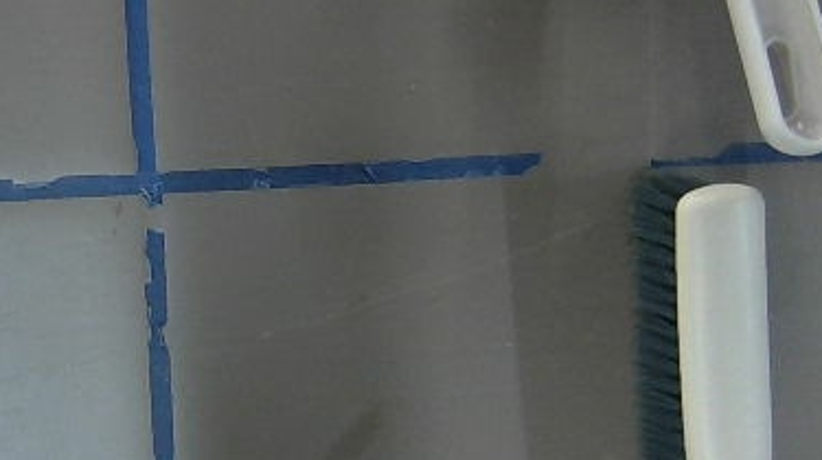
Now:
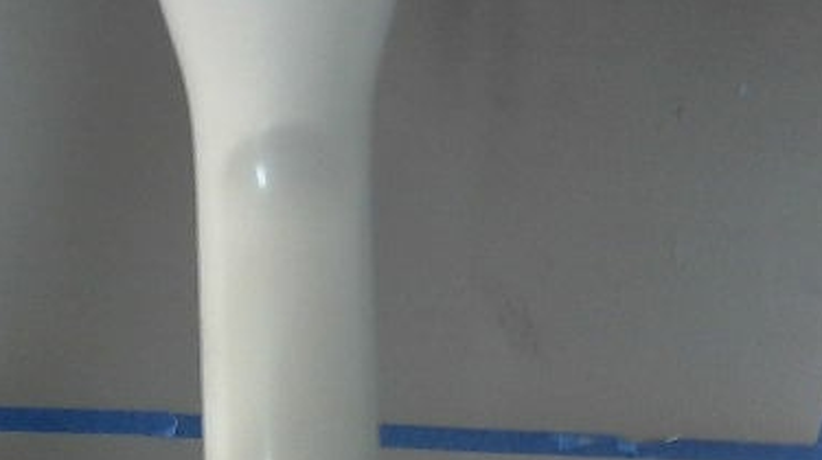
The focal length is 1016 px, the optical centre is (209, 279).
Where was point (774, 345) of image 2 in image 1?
out of view
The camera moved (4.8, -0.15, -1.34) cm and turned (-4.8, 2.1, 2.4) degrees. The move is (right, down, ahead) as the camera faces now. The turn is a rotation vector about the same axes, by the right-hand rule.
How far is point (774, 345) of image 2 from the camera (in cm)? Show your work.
In image 1: out of view, so can't triangulate
Estimated depth: about 39.3 cm
